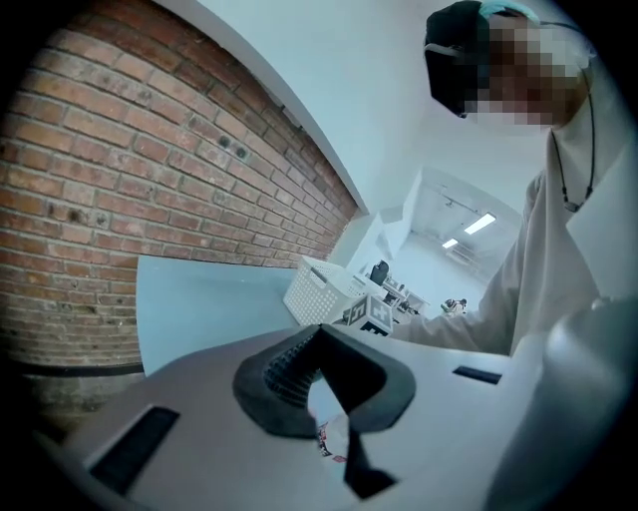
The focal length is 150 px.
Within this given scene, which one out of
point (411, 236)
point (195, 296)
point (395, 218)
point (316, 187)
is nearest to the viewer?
point (195, 296)

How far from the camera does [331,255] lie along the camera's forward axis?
143.4 centimetres

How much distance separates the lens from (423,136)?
1193mm

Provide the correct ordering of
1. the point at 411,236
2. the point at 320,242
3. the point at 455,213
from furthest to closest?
1. the point at 411,236
2. the point at 455,213
3. the point at 320,242

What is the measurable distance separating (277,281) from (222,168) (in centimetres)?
55.5

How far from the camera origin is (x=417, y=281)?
567.7cm

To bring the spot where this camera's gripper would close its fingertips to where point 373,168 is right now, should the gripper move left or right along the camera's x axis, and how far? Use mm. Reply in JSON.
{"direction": "right", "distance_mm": 358}

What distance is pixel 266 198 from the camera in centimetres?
62.6

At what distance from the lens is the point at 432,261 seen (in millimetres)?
5493

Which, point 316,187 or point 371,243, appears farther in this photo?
point 371,243

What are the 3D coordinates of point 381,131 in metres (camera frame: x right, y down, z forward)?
(0.387, -0.754, 0.753)

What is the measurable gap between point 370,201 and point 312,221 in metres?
0.529

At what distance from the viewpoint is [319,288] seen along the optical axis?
48.8 centimetres

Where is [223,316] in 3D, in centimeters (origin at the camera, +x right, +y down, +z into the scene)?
(-27.6, 18.8, 37.3)

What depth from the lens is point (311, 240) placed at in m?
1.061

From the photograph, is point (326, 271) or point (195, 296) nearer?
point (195, 296)

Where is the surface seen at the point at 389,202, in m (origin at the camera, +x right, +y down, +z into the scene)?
(0.625, -0.445, 1.239)

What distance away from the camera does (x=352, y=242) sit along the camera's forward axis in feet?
4.461

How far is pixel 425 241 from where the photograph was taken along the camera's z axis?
224.18 inches

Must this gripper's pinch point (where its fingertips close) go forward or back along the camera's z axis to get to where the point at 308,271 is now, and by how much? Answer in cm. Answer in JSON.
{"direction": "forward", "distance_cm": 42.0}

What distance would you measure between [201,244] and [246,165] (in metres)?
0.346

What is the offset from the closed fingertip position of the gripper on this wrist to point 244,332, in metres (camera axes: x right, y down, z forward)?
(-0.217, 0.174, 0.259)

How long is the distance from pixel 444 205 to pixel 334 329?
14.837 ft

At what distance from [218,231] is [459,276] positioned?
25.297 ft

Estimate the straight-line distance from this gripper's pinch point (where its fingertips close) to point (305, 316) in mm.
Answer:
444

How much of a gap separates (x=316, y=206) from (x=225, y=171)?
0.565 meters
